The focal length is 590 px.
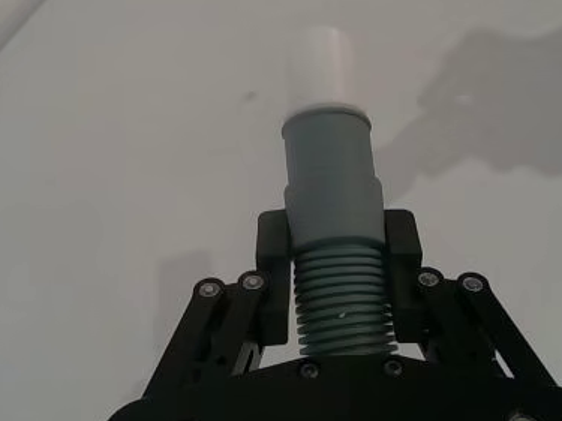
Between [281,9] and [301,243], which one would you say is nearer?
[301,243]

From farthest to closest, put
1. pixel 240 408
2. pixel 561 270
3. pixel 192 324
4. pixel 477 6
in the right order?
pixel 477 6 → pixel 561 270 → pixel 192 324 → pixel 240 408

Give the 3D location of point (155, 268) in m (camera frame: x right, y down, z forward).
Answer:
(-0.063, 0.029, 0.306)

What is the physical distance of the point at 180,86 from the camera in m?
0.36

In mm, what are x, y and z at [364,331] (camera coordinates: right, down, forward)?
(21, 30, 147)

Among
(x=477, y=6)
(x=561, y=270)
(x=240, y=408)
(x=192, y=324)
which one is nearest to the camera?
(x=240, y=408)

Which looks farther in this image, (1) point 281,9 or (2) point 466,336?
(1) point 281,9

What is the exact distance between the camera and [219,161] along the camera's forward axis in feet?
1.08

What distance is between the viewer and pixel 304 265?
0.15 meters

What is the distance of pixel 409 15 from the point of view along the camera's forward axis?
352mm

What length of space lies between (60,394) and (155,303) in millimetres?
57

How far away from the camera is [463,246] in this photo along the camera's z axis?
0.908 ft

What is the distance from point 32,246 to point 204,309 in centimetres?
21.6

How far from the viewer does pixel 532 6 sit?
0.34 metres

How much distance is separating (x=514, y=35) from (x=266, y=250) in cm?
25.3

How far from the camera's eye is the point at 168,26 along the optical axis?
1.276 ft

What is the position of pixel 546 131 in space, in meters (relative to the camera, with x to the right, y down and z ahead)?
(0.141, -0.042, 0.301)

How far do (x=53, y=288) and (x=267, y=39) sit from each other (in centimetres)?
19.0

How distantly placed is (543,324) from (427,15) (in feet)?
0.64

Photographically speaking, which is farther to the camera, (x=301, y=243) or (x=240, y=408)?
(x=301, y=243)

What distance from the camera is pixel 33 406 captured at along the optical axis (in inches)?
11.16

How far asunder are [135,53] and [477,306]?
12.13 inches

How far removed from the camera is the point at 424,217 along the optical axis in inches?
11.31
